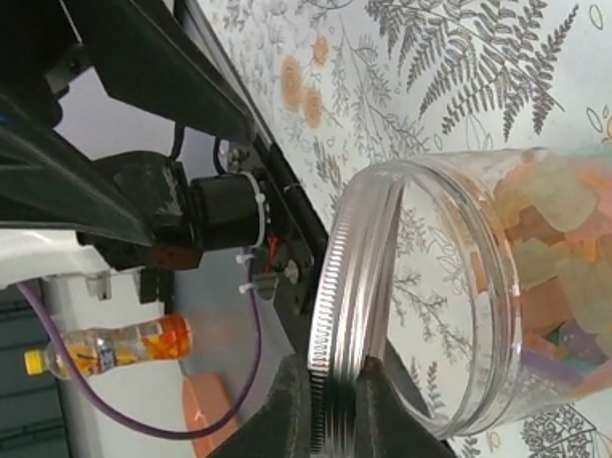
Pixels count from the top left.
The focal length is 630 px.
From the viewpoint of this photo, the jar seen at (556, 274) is 163 mm away.
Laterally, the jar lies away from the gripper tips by 56 mm to the right.
